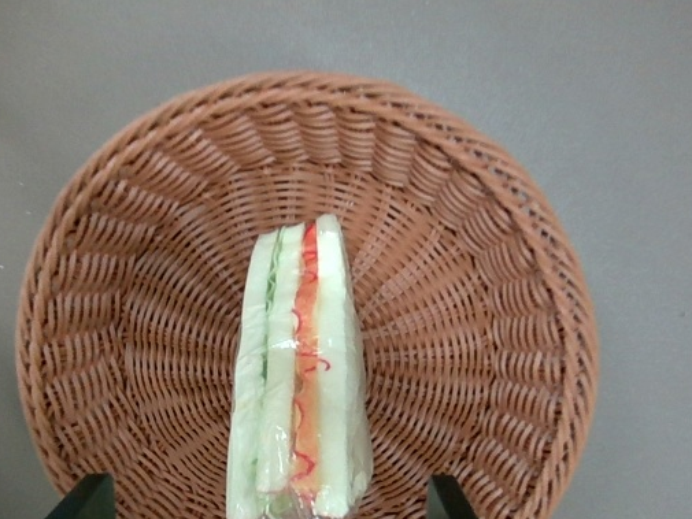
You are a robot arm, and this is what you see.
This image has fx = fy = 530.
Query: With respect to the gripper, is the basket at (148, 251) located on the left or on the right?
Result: Left.
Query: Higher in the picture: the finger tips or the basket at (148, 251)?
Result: The basket at (148, 251).
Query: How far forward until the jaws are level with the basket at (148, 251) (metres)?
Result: 0.157 m.
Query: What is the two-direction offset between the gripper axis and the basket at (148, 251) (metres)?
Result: 0.083 m to the left, 0.063 m up.
